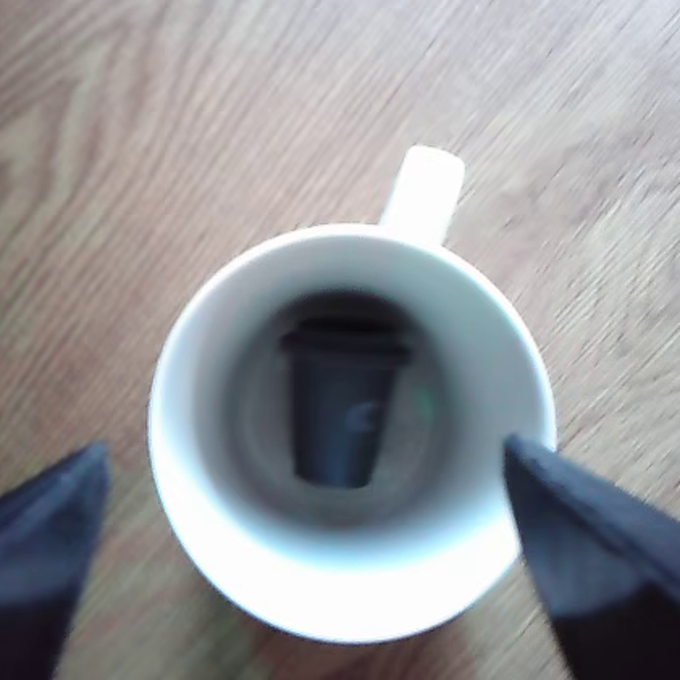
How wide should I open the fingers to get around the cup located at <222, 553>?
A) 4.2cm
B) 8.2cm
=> B
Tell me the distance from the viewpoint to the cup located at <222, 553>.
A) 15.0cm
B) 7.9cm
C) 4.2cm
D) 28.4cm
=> A
